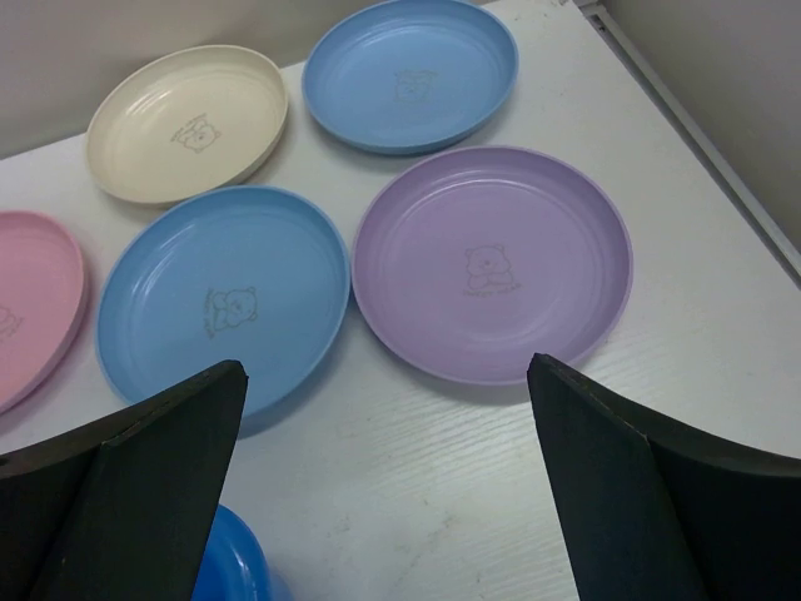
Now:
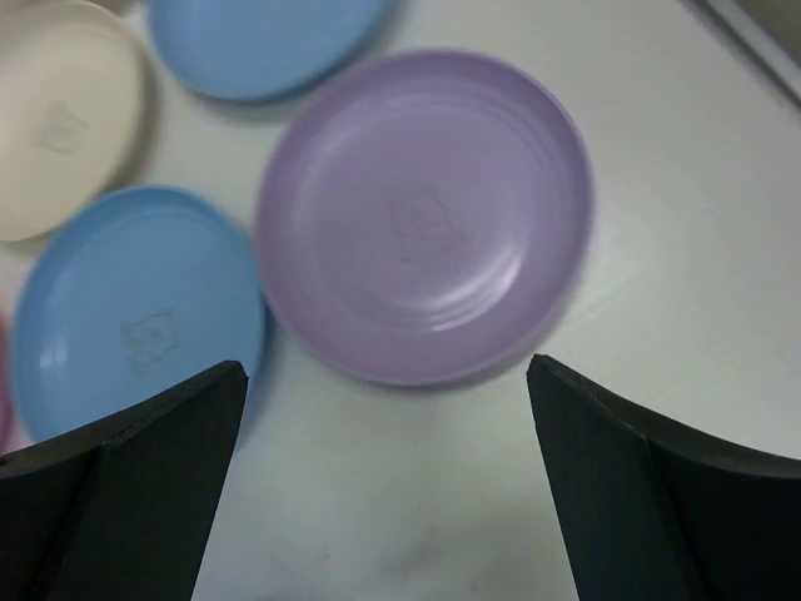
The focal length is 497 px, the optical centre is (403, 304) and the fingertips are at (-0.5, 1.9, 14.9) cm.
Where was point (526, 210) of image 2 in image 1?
[573, 278]
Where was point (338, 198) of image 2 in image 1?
[425, 237]
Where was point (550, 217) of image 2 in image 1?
[591, 287]
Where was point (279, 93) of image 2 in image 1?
[395, 151]
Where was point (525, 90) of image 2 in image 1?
[589, 193]
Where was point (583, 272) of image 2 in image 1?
[611, 334]
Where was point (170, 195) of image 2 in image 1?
[288, 199]
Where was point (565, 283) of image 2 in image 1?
[596, 338]
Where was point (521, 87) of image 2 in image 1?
[585, 190]
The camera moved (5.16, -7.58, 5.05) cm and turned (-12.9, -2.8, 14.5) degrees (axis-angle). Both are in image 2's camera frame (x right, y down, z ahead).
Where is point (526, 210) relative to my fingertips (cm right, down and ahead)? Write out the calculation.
Same point in image 1: (573, 278)
Lens distortion: small
Corrected for the turn = (573, 278) rotated by (12.9, 2.8, -14.5) degrees = (582, 113)
Disparity in y = 113 − 210 = -97 px
Pixels from centre = 113 − 304 = -191 px
Depth = (focal length × move down − pixels from centre × move ahead) / disparity = (497 × (-7.58) − (-191) × 5.05) / (-97) = (-3767.26 − (-964.55)) / (-97) = -2802.71 / (-97) = 28.9 cm
Right of the camera = (x − centre x) × depth / focal length = (526 − 403) × 28.9 / 497 = 7.2 cm
Down from the camera = (y − centre y) × depth / focal length = (210 − 304) × 28.9 / 497 = -5.5 cm
Offset = (right, down, depth) − fingertips = (7.2, -5.5, 28.9) − (-0.5, 1.9, 14.9) = (7.7, -7.4, 14.0) cm
Between the fingers? no
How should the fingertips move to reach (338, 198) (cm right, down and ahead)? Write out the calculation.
Same point in image 1: (425, 237)
Lens distortion: small
Corrected for the turn = (425, 237) rotated by (12.9, 2.8, -14.5) degrees = (418, 111)
Disparity in y = 111 − 198 = -87 px
Pixels from centre = 111 − 304 = -193 px
Depth = (focal length × move down − pixels from centre × move ahead) / disparity = (497 × (-7.58) − (-193) × 5.05) / (-87) = (-3767.26 − (-974.65)) / (-87) = -2792.61 / (-87) = 32.1 cm
Right of the camera = (x − centre x) × depth / focal length = (338 − 403) × 32.1 / 497 = -4.2 cm
Down from the camera = (y − centre y) × depth / focal length = (198 − 304) × 32.1 / 497 = -6.8 cm
Offset = (right, down, depth) − fingertips = (-4.2, -6.8, 32.1) − (-0.5, 1.9, 14.9) = (-3.7, -8.7, 17.2) cm
Between the fingers? no
